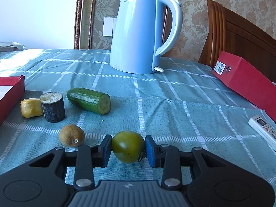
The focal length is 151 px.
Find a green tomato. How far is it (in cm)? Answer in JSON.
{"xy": [128, 146], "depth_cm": 12.1}
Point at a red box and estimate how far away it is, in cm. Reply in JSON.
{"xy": [250, 81], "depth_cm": 32.0}
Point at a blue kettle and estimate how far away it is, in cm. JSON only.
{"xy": [139, 33], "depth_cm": 36.2}
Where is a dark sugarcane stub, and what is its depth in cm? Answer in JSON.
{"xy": [53, 107], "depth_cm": 18.9}
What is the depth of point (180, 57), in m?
0.765
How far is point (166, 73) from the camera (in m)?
0.439
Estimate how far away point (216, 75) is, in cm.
45.1
